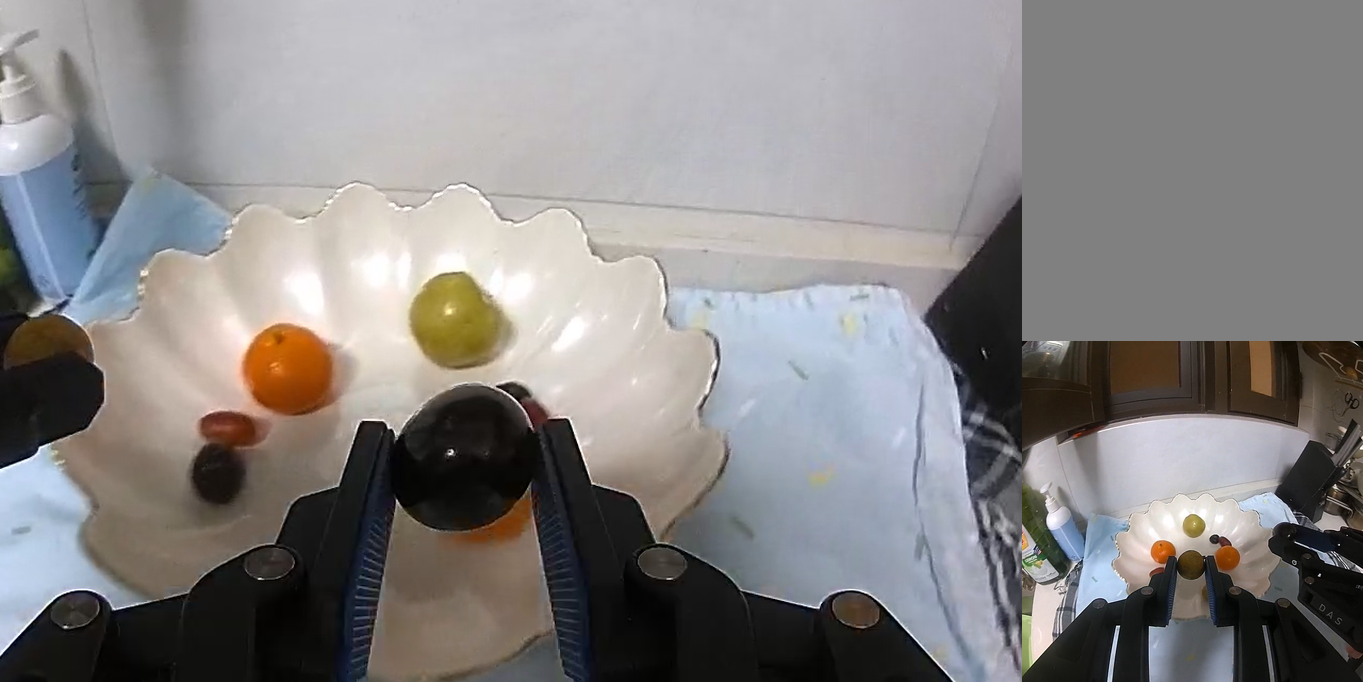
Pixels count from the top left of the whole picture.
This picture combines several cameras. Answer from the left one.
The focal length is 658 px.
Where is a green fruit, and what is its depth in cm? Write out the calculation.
Position in the image: (451, 318)
Endpoints: (421, 288), (492, 360)
Size in pixels = √((492 − 421)² + (360 − 288)²) = 101 px
Physical size ≈ 5.2 cm
Depth = focal length × physical size ÷ size in pixels = 658 × 5.2 ÷ 101 = 33.9 cm
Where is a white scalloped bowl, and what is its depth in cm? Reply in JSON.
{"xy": [625, 297], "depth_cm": 32.1}
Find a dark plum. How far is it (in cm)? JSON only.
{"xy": [465, 461], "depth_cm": 10.8}
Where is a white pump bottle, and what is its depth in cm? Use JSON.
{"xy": [34, 169], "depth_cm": 33.6}
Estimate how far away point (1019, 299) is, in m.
0.276
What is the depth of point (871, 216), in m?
0.376
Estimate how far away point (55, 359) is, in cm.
12.5
